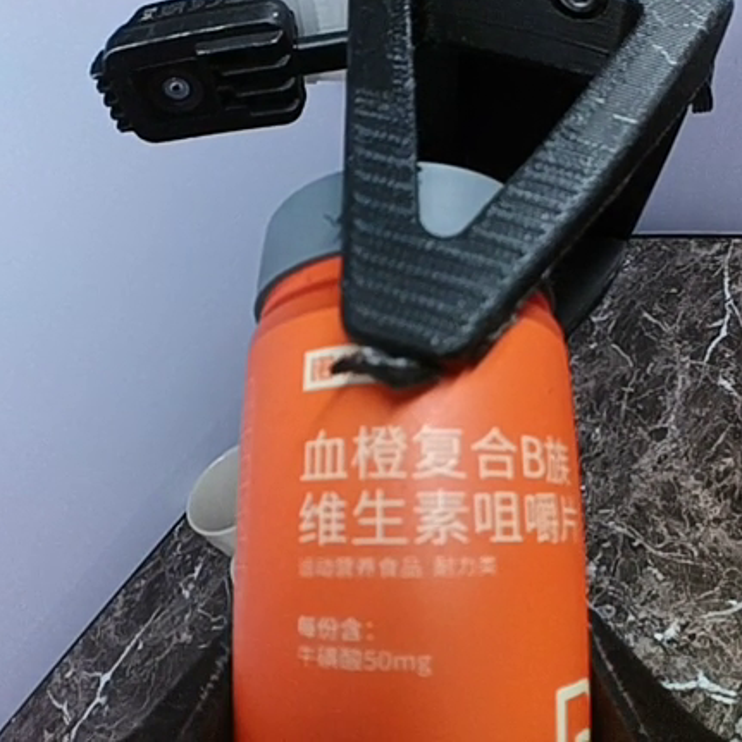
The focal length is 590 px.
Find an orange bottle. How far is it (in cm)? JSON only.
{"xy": [410, 587], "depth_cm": 6.3}
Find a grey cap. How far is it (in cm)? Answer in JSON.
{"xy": [303, 226], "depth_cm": 8.4}
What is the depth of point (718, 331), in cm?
51.0
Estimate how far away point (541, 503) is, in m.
0.071
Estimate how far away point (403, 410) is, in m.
0.069
